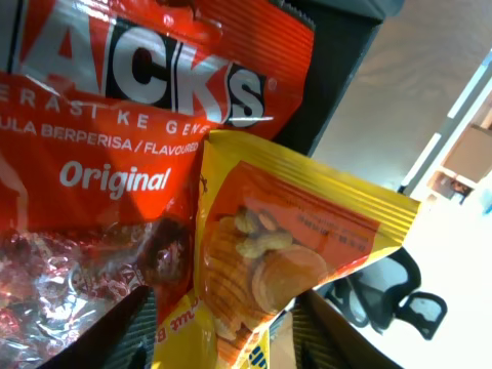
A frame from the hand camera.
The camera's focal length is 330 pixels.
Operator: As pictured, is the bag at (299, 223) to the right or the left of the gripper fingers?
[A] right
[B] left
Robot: [A]
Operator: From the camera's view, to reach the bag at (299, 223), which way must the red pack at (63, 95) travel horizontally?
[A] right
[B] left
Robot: [A]
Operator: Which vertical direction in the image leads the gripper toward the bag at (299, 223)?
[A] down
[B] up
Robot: [B]
